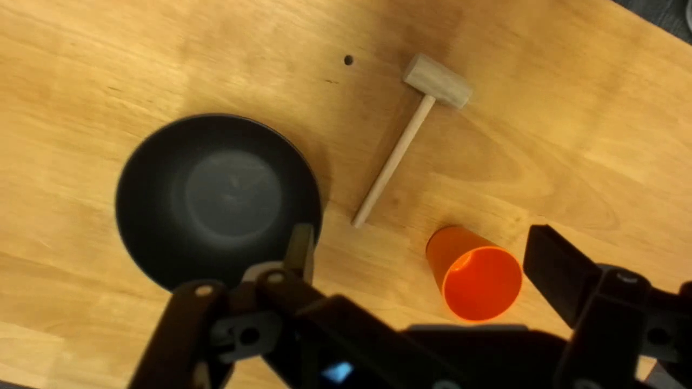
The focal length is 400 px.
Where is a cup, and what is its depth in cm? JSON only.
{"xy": [477, 269], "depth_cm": 42.4}
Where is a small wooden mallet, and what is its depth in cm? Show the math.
Location: (443, 85)
Opposite edges: (351, 221), (447, 68)
Apparent size = √((447 − 351)² + (221 − 68)²) = 181 px
Physical size ≈ 17.7 cm
Distance = focal length × physical size / apparent size = 400 × 17.7 / 181 = 39.1 cm
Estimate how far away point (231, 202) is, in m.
0.40
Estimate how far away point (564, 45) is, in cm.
39.6
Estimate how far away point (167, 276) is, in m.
0.36
